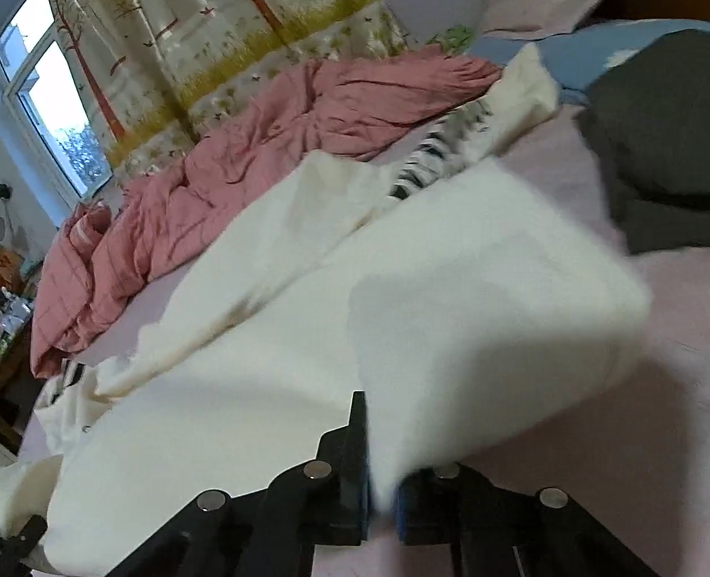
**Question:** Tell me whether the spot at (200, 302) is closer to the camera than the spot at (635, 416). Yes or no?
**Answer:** no

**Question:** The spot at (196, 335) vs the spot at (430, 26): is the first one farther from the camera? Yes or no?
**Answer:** no

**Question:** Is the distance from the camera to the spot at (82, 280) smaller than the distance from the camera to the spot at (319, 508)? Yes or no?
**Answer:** no

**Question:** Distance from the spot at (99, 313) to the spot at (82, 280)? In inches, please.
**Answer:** 3.6in

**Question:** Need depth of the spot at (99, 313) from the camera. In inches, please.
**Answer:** 26.8in

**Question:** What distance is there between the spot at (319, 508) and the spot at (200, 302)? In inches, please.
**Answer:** 12.1in

